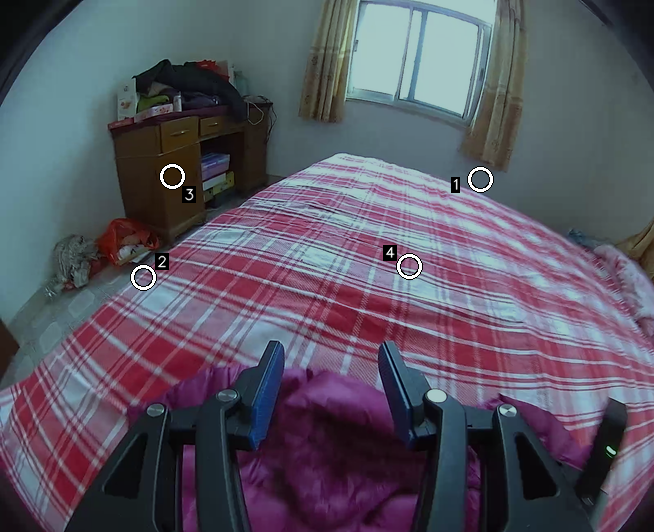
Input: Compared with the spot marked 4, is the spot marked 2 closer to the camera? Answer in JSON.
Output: {"value": true}
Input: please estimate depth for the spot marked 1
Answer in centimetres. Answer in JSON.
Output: {"value_cm": 151.7}
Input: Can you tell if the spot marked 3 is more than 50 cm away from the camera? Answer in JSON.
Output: {"value": true}
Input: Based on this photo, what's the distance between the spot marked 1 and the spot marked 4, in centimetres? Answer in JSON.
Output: {"value_cm": 167.9}
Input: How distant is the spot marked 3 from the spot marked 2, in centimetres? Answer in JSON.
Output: {"value_cm": 112.8}
